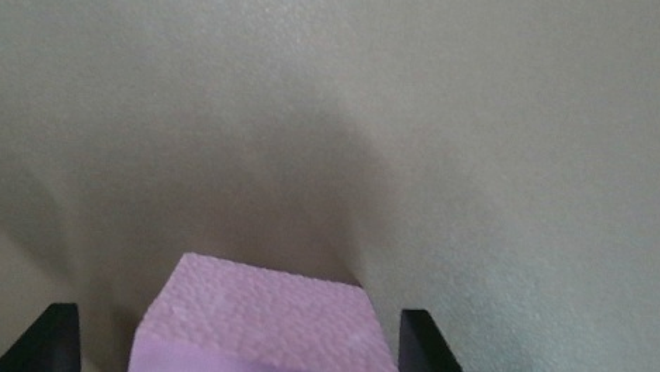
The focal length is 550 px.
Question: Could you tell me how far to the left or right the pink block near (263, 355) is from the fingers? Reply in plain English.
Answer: That's 0.8 centimetres right.

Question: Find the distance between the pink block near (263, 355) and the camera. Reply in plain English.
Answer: Maybe 11.8 centimetres.

